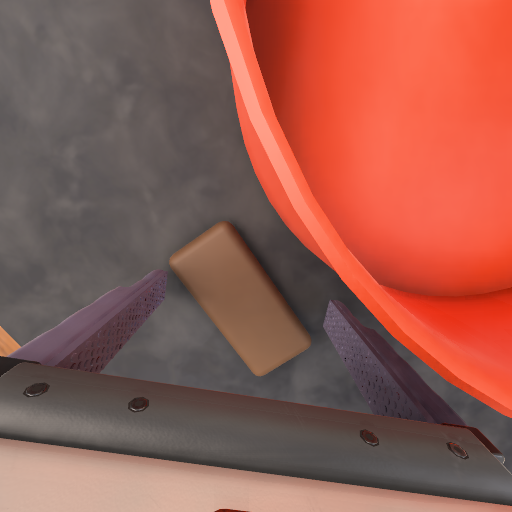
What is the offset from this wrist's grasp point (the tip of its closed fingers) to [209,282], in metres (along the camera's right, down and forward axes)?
(-0.030, -0.014, -0.005)

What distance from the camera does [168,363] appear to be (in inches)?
9.14

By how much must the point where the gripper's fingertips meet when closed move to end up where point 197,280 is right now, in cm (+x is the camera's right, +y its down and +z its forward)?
(-3.9, -1.6, -0.5)

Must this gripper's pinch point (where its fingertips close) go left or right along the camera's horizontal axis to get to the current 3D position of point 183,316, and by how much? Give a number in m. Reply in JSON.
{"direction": "left", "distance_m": 0.056}

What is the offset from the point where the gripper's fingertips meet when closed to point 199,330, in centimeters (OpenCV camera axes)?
(-4.3, 3.1, 2.1)

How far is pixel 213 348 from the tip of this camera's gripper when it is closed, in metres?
0.062

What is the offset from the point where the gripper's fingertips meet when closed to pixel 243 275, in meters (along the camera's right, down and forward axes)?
(-0.003, -0.020, -0.005)

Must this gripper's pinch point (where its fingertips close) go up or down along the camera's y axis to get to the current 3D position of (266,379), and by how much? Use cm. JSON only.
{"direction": "down", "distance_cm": 7.9}

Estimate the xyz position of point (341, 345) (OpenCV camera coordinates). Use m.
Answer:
(0.056, 0.059, 0.169)

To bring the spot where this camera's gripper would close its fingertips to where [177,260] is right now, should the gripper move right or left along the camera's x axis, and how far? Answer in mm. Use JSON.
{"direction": "left", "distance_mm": 53}

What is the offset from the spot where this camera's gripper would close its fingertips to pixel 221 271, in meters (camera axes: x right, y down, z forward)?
(-0.020, -0.023, -0.006)

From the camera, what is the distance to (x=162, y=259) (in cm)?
21.2

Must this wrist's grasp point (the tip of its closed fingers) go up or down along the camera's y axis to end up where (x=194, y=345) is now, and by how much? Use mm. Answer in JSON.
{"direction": "down", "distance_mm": 45}

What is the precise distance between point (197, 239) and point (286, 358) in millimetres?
123

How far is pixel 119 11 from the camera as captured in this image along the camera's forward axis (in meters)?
0.176

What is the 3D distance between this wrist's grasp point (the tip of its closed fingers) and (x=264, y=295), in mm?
14

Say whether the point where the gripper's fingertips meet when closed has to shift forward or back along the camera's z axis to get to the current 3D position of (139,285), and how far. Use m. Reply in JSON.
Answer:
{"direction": "back", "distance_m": 0.046}

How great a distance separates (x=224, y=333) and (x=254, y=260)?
66mm

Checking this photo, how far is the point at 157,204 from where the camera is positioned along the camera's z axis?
0.203 m

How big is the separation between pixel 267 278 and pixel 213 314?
52 mm
